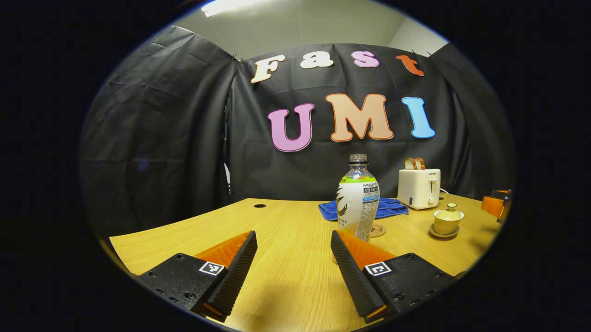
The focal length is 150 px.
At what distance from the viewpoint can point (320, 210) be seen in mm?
567

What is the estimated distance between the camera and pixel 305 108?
2.930 feet

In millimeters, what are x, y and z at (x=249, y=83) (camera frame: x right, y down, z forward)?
(-403, -844, 1048)

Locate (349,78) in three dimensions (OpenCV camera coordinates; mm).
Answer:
(372, -705, 791)

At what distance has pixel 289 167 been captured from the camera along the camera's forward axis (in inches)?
36.75

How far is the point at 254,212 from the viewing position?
0.578 m

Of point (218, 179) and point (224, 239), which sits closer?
point (224, 239)

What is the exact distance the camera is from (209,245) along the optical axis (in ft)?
0.889

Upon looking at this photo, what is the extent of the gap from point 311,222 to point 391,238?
26.3 centimetres

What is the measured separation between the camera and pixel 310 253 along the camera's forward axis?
262 mm

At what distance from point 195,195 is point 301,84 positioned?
1.113 m

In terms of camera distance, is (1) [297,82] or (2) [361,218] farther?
(1) [297,82]

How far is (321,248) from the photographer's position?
0.282m

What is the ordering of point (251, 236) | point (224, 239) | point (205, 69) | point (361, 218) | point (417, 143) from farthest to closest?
1. point (205, 69)
2. point (417, 143)
3. point (224, 239)
4. point (361, 218)
5. point (251, 236)

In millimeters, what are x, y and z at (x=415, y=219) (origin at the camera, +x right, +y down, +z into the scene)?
(401, 193, 342)

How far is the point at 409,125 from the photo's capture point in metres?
0.684

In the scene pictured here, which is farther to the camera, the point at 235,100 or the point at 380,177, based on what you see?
the point at 235,100

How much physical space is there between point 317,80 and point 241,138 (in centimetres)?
72.8

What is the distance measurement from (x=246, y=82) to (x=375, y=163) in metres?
1.246

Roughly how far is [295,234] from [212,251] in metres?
0.321

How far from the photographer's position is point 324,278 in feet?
0.570

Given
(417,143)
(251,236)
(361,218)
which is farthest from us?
(417,143)

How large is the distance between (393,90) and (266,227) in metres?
1.138
